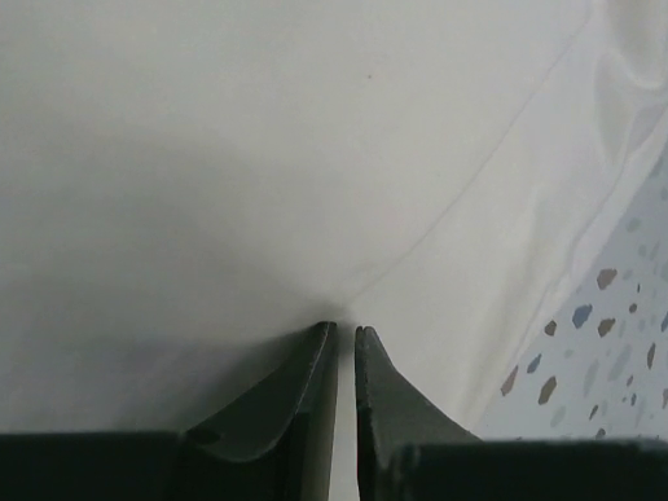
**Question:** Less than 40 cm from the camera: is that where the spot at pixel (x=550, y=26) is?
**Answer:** yes

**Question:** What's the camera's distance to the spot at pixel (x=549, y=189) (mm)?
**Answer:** Maybe 201 mm.

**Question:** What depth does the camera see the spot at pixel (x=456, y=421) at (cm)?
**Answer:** Around 7.9 cm.

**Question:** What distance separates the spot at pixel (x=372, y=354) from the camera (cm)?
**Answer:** Approximately 11.7 cm.

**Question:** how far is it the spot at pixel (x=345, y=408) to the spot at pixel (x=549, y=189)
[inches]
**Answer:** Estimated: 4.8 in.

